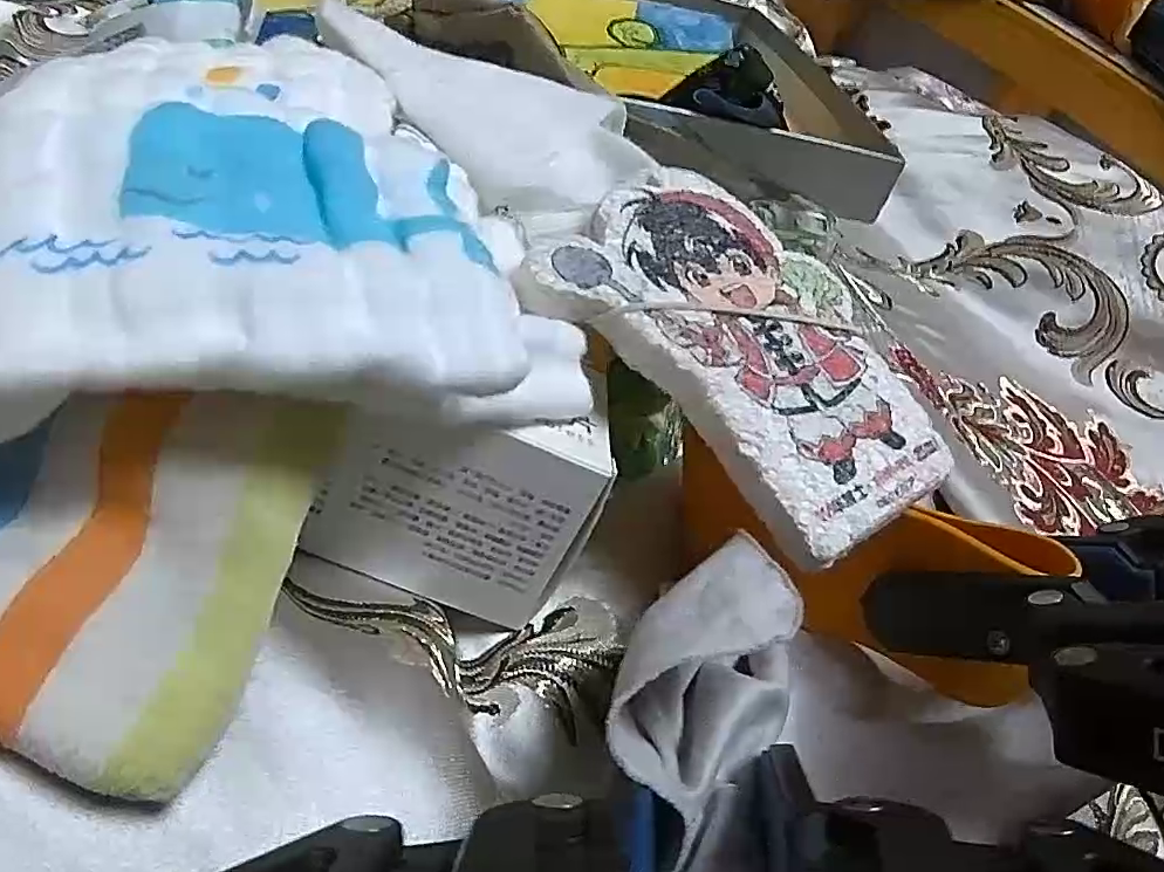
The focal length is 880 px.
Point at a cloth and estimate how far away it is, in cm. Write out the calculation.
Position in the image: (690, 288)
Opposite edges: (600, 206), (904, 508)
Size in pixels = sqrt((904 - 600)^2 + (508 - 206)^2) = 429 px
Real size: about 9.2 cm
Distance = focal length * real size / size in pixels = 880 * 9.2 / 429 = 18.9 cm
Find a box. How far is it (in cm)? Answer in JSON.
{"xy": [468, 520], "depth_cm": 16.7}
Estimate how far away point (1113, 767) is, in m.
0.12
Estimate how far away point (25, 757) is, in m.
0.09
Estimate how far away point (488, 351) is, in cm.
12.6
